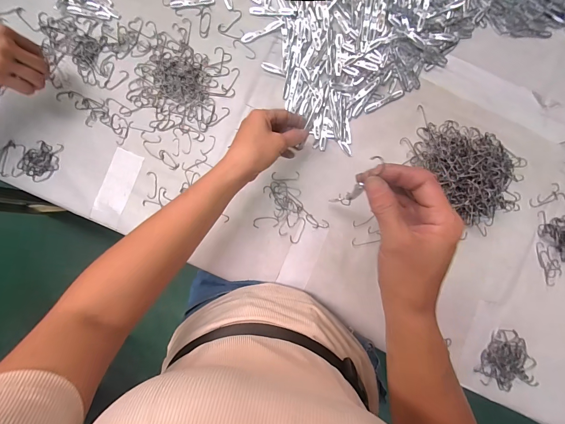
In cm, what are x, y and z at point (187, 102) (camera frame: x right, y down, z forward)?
(-14.8, -17.1, 45.1)

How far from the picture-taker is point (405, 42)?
446 mm

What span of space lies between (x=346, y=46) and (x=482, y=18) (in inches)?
8.84

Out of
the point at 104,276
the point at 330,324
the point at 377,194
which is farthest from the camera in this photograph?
the point at 330,324

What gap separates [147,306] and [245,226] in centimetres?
18.9

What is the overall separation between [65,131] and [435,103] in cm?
58.3

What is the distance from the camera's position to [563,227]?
0.45 meters

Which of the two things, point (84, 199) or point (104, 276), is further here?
point (84, 199)

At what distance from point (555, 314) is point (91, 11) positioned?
0.87 metres

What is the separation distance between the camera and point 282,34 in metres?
0.45

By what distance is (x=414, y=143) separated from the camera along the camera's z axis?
45.4cm

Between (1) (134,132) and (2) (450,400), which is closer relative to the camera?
(2) (450,400)

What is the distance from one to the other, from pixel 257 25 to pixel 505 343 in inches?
24.82

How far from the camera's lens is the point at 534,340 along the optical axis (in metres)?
0.45

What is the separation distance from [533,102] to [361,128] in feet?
0.91

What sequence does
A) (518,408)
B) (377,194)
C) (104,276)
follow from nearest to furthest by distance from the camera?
1. (377,194)
2. (104,276)
3. (518,408)

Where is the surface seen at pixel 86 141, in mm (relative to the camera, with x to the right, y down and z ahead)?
(-306, -110, 451)

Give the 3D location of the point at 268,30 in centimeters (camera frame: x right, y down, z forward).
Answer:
(-2.2, -28.4, 45.4)

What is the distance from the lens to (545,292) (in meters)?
0.45

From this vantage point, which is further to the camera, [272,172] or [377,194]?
[272,172]

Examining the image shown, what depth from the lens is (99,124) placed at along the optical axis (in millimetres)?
452

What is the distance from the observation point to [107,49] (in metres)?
0.45

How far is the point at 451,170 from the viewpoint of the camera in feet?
1.31
